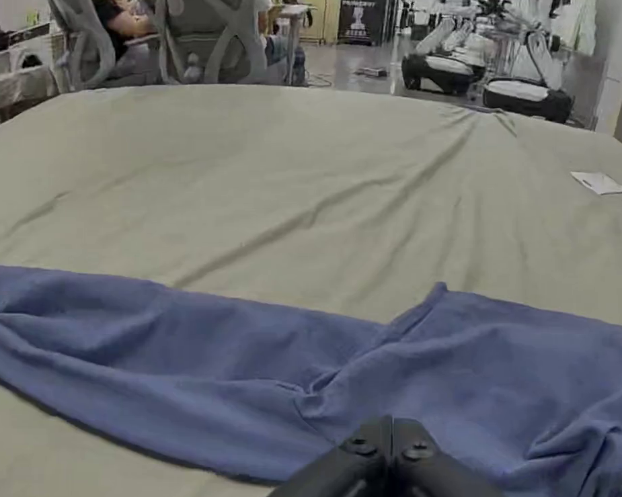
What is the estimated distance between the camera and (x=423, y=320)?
23.5cm

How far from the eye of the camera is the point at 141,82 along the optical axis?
64.54 inches

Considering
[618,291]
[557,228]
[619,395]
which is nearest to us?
[619,395]

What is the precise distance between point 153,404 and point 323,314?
12.5 centimetres

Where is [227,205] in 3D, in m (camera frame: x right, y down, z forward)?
(-0.101, -0.050, 0.454)

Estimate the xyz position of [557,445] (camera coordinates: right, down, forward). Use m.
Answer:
(0.124, 0.107, 0.155)

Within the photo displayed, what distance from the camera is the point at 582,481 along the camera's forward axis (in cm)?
13.9

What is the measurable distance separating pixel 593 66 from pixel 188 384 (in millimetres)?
3577

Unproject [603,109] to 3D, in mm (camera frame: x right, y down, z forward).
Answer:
(2219, -1130, 2246)

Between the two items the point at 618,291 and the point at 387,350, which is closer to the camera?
the point at 387,350

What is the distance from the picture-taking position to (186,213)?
0.441m

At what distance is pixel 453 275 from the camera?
340 mm

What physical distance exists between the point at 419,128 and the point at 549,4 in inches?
94.46

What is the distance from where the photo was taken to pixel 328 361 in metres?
0.233

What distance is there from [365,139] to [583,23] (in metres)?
3.333

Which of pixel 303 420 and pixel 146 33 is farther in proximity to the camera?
pixel 146 33

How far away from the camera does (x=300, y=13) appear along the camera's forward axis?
1.393 m

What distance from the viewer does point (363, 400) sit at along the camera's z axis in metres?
0.198

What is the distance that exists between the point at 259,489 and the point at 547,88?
316.8 centimetres

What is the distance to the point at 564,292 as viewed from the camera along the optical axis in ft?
1.025

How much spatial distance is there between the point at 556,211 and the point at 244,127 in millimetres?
575

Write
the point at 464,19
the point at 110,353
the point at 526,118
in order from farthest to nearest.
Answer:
the point at 464,19 > the point at 526,118 > the point at 110,353

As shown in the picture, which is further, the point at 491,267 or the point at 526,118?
the point at 526,118
